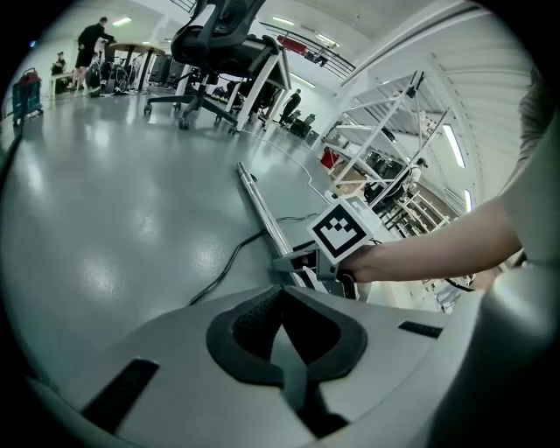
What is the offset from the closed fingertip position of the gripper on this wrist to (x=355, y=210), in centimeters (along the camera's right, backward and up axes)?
(8.5, -4.1, 6.8)

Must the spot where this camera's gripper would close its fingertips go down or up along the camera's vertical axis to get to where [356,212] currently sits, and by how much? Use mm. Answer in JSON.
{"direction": "up", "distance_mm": 66}

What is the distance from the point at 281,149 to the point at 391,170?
6.288 feet

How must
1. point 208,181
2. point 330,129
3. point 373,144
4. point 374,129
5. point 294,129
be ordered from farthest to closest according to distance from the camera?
point 294,129 → point 330,129 → point 373,144 → point 374,129 → point 208,181

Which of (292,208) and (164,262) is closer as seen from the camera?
(164,262)

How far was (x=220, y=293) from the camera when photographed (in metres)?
0.194

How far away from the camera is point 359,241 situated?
5.77 inches

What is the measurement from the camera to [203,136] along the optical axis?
1.902 ft

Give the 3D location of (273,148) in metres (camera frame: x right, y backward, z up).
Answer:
(-0.061, -1.086, 0.658)

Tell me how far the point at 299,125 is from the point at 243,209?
6.023m

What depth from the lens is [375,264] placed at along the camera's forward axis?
16.0cm

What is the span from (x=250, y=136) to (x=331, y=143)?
2153 millimetres

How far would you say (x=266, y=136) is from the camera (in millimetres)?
1385

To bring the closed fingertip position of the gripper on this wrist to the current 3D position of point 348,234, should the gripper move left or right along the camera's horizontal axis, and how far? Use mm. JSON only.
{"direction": "right", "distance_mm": 77}

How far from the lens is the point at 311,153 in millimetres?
2483

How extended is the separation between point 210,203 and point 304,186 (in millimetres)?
561

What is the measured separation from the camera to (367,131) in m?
1.203

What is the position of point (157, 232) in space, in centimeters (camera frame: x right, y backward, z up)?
(-23.1, -19.8, -1.9)

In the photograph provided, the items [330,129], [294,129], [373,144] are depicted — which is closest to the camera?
[373,144]

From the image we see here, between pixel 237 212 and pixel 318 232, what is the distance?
23.9cm

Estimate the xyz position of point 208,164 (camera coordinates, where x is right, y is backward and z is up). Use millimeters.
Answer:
(-264, -431, 215)

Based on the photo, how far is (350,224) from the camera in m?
0.152

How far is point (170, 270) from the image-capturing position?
172 millimetres

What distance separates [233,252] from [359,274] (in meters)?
0.234

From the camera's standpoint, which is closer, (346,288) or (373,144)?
(346,288)

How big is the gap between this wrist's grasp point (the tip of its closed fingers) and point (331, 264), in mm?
92

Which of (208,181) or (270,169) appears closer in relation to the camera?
(208,181)
